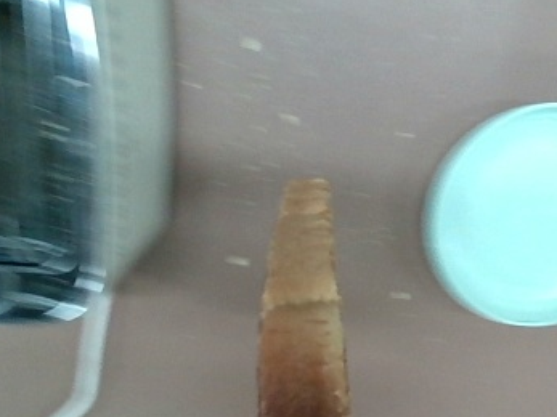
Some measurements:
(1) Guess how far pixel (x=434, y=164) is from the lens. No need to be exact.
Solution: 21 in
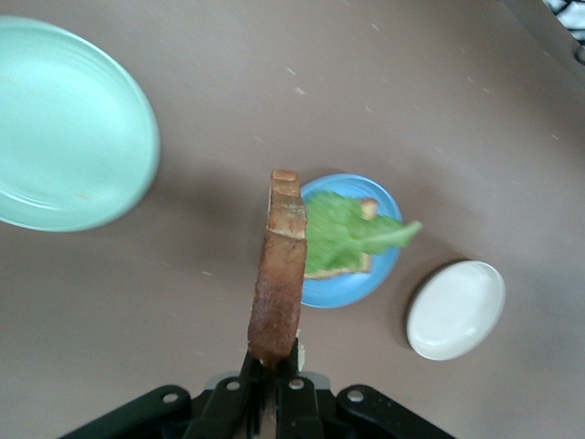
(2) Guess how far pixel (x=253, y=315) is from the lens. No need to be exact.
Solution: 5 in
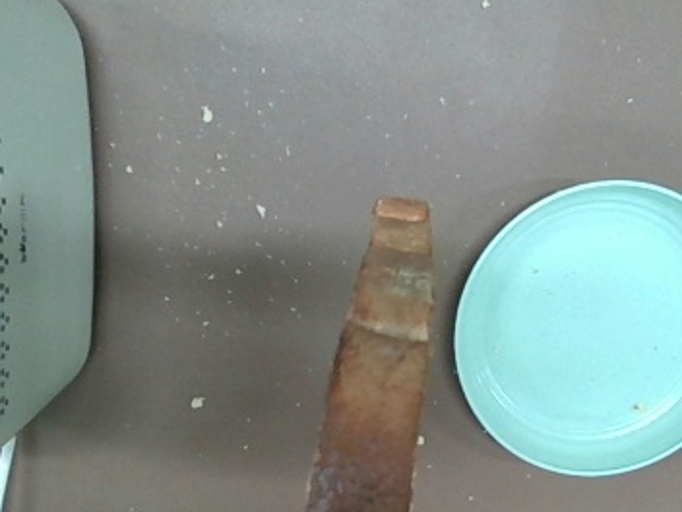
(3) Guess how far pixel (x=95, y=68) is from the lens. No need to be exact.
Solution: 18 in
